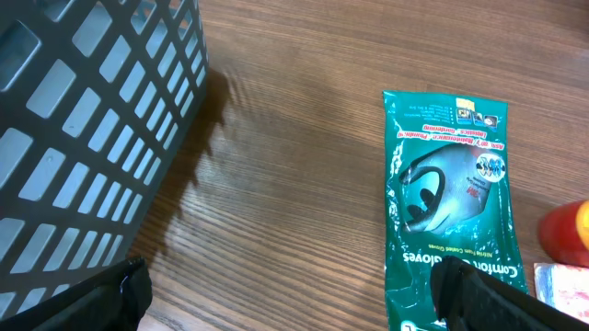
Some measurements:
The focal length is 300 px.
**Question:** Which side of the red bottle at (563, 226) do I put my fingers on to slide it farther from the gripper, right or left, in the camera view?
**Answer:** left

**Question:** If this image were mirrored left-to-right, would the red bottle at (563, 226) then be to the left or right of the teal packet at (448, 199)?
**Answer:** left

